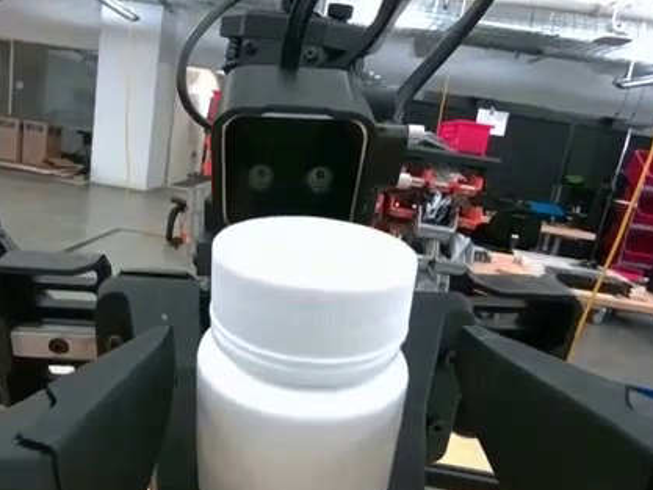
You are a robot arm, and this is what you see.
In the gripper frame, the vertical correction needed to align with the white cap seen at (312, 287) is 1 inch up.
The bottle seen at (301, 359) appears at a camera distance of 3 inches.
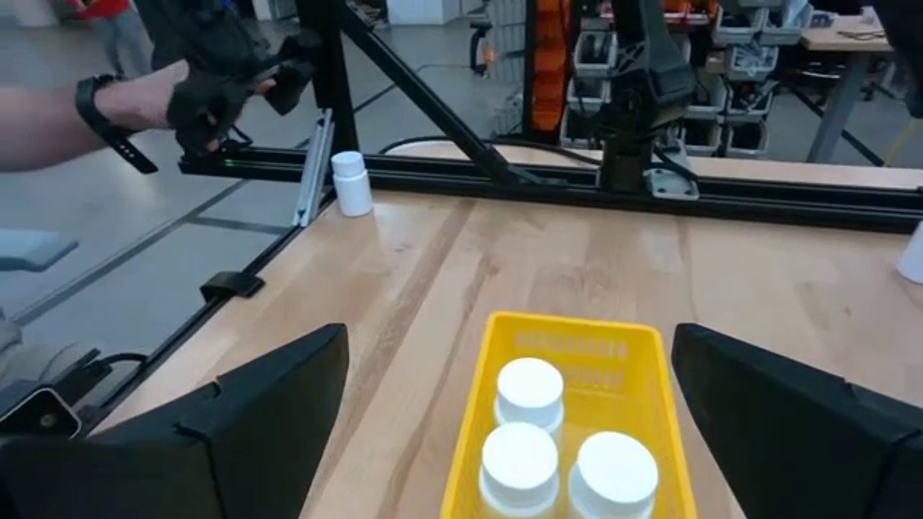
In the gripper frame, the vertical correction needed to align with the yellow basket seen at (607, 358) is 5 inches down.
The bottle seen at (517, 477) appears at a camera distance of 8 inches.
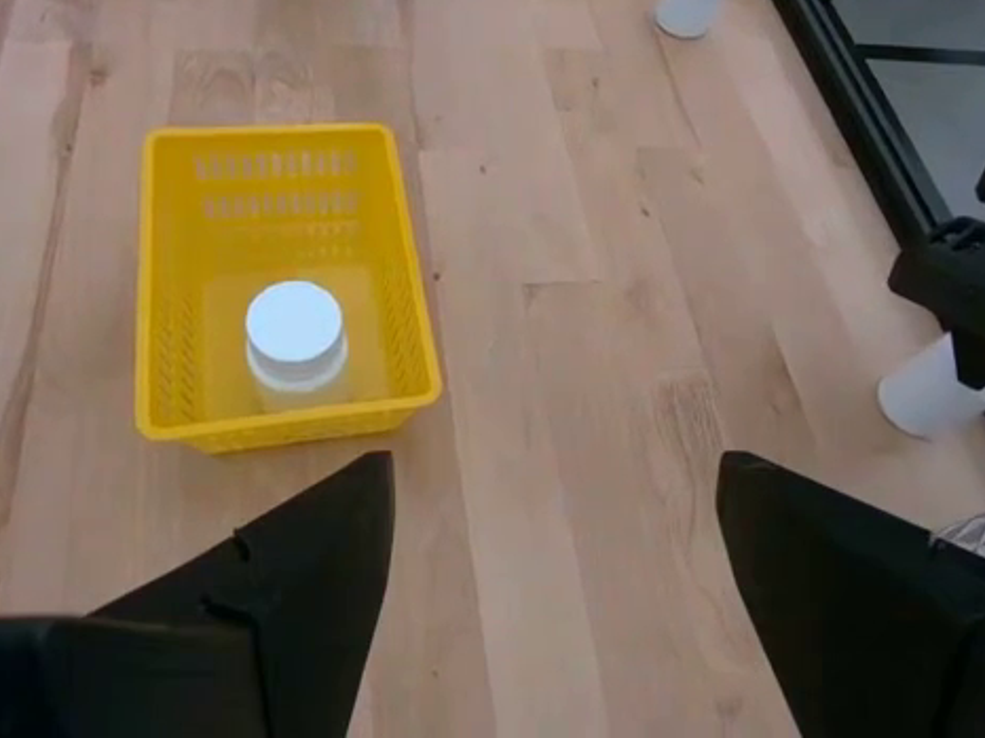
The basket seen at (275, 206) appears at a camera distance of 14 inches.
